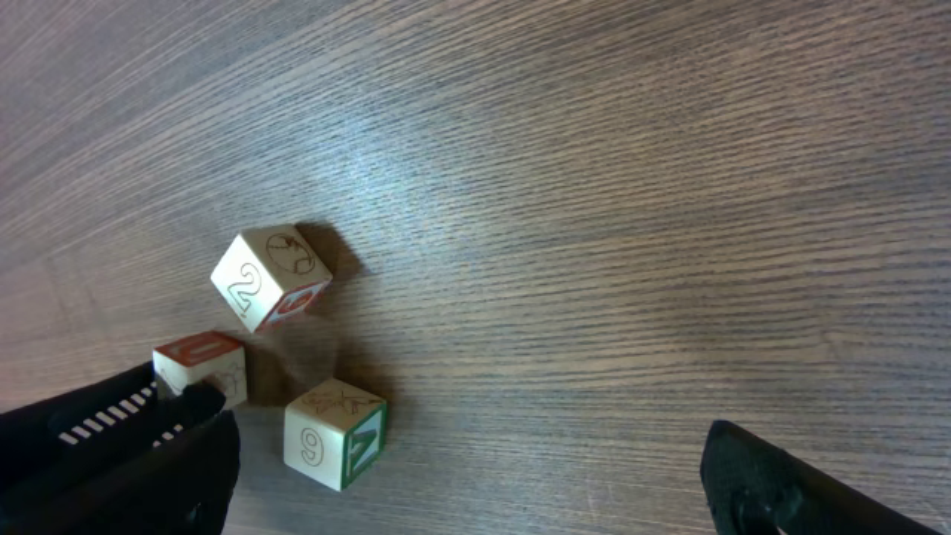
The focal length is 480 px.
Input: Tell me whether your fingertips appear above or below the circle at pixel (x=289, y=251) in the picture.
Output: In the picture, the fingertips are below the circle at pixel (x=289, y=251).
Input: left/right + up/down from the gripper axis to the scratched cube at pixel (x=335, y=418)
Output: The gripper should go 0.054 m left and 0.063 m down.
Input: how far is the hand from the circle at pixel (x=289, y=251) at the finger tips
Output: I'd put it at 0.130 m.
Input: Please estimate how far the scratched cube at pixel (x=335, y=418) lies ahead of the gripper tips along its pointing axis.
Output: 0.076 m more.
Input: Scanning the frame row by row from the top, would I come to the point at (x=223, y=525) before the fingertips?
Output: No.
